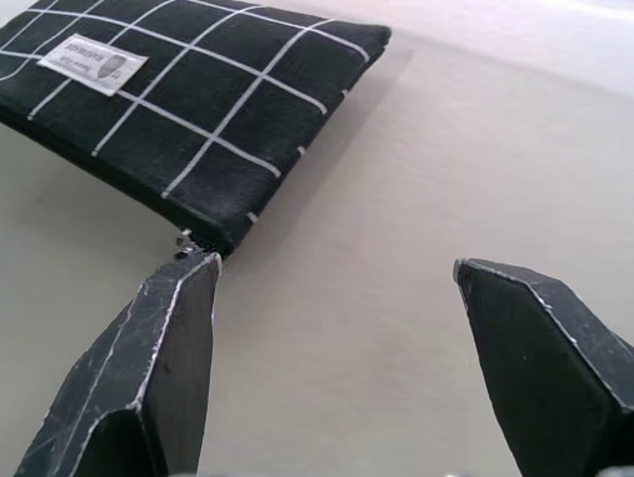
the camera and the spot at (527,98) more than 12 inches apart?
no
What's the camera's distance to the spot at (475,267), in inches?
3.8 inches
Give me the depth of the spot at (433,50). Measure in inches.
8.9 inches
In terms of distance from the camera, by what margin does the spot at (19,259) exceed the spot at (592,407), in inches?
5.5 inches
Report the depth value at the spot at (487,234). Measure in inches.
6.8 inches
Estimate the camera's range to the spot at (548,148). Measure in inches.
7.4 inches
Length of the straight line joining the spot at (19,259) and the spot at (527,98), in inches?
8.7 inches
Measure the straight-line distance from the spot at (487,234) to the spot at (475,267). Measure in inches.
3.3 inches
